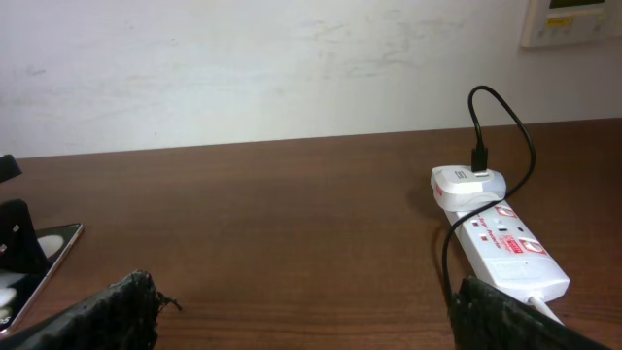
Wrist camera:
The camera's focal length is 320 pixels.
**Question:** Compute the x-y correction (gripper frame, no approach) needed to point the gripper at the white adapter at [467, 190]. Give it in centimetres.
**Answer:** right: 16.8, down: 8.3

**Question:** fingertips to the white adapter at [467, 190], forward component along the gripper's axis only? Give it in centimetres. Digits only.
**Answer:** 22.5

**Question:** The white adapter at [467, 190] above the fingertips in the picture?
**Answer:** yes

